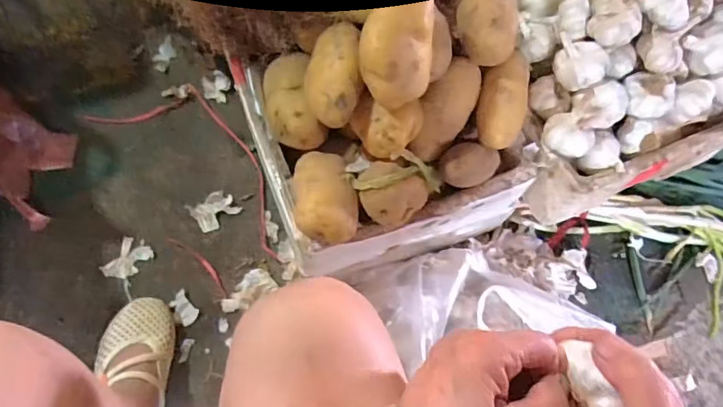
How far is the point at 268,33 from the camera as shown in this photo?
601mm

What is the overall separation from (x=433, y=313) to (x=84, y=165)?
0.654 m

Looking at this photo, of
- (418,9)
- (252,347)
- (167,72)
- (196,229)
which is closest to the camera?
(252,347)

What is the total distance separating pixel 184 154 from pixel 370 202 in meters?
0.484

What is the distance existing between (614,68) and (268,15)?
42.6 centimetres

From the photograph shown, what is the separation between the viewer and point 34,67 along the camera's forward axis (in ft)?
3.099

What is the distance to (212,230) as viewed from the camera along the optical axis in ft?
2.705

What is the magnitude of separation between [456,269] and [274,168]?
0.296 metres

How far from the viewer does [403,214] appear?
0.551 meters

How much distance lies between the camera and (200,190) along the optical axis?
2.806 feet

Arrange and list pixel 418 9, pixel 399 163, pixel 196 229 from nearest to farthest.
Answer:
pixel 418 9
pixel 399 163
pixel 196 229

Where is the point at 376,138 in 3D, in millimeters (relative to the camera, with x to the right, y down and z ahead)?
(15, -67, 520)

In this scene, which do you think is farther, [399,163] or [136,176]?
[136,176]

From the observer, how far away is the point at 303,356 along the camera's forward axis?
0.984ft

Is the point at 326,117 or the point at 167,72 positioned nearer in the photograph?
the point at 326,117

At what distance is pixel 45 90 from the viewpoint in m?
0.941

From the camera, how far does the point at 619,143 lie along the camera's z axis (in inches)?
24.21

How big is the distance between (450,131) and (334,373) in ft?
1.188

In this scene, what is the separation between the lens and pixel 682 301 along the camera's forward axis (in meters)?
0.805

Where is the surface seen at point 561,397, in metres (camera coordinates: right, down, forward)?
(0.110, 0.106, 0.274)

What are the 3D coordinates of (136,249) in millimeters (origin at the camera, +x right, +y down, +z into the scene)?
(-360, 73, 799)

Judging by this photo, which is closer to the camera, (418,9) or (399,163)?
(418,9)

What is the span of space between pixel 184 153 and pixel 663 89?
2.425 feet
